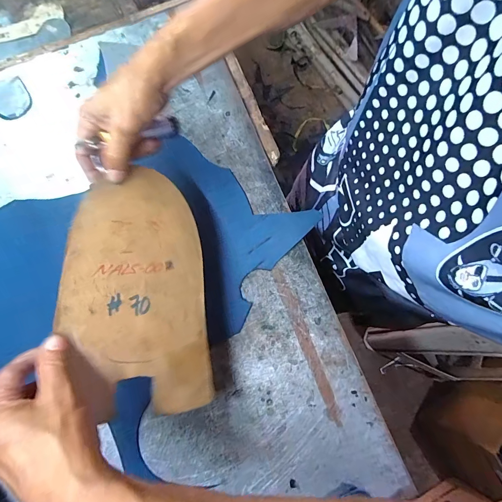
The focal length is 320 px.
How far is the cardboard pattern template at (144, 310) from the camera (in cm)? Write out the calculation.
Endpoints: (138, 167), (158, 412)
True size ≈ 25.8 cm
Size in the image = √((158 − 138)² + (412 − 167)²) = 246 px
Depth = focal length × true size ÷ size in the image = 320 × 25.8 ÷ 246 = 33.6 cm
